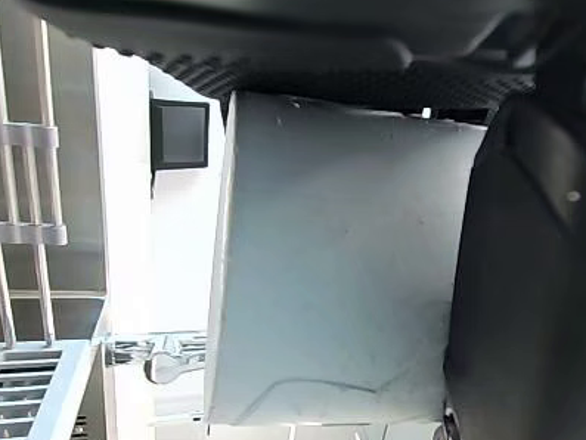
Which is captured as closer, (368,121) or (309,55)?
(309,55)

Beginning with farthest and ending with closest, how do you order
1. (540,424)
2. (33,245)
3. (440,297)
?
(33,245), (440,297), (540,424)

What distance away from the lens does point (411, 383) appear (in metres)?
0.078

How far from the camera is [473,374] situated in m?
0.065

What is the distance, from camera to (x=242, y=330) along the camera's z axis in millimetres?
79

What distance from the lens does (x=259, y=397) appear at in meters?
0.081

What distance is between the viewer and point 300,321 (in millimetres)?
78

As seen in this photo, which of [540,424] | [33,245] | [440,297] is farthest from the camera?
[33,245]

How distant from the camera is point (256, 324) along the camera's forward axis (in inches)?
3.10

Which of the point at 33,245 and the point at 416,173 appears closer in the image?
the point at 416,173

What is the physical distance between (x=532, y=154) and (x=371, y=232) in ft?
0.110

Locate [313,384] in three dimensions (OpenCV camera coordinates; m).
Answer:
(0.004, 0.030, 0.080)

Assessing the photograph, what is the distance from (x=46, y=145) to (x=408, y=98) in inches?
15.49

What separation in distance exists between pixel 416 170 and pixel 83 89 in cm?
50.4

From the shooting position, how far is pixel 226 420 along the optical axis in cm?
8.1

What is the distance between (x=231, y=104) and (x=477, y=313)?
5.4 centimetres

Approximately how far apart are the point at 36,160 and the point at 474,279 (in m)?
0.415

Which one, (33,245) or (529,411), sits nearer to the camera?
(529,411)

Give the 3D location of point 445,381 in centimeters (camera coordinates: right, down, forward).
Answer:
(2.8, 3.0, 7.6)

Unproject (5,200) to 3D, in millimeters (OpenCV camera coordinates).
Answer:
(-232, -16, 405)

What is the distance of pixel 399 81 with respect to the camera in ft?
0.218

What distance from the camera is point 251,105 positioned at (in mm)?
79
